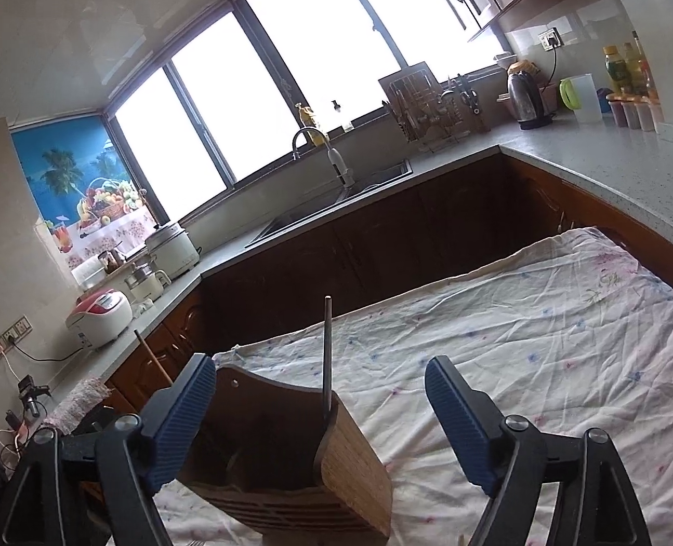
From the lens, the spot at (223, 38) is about 1.6 m away.
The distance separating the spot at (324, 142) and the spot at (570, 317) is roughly 1.5 m.
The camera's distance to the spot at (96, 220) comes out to 1.6 m.
